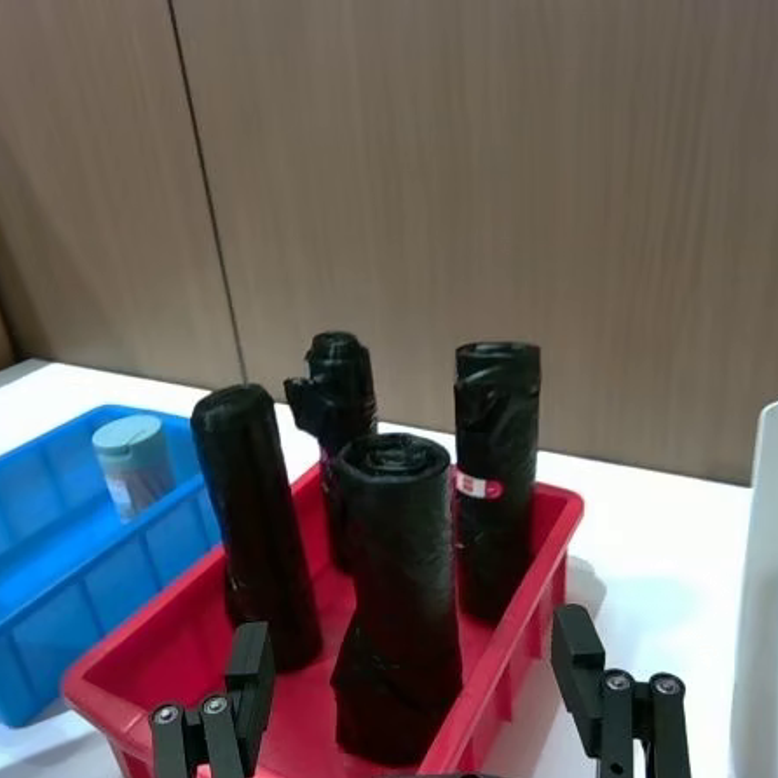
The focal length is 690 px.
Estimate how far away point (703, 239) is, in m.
0.458
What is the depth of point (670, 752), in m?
0.124
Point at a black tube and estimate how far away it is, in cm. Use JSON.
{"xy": [234, 428], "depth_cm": 32.4}
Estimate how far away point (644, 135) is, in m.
0.448
